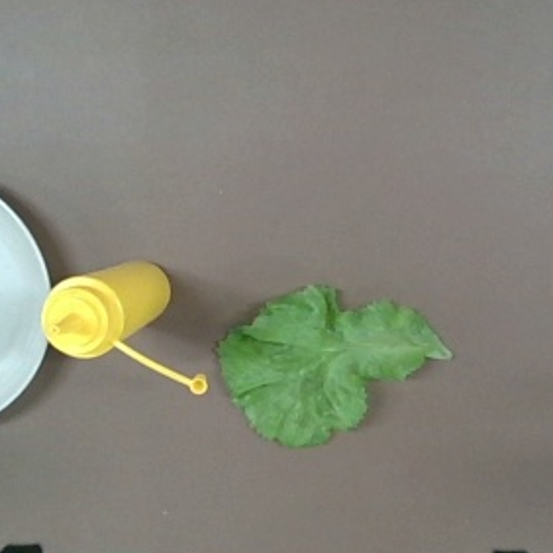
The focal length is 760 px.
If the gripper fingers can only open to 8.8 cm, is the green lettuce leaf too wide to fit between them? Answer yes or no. yes
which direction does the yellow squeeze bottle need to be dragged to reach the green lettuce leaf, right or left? right
